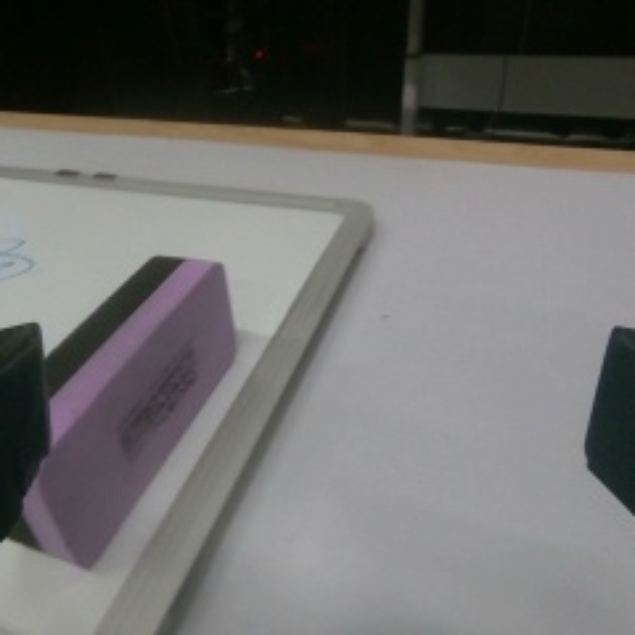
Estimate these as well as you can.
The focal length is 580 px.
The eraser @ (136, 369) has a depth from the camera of 18.3 cm.
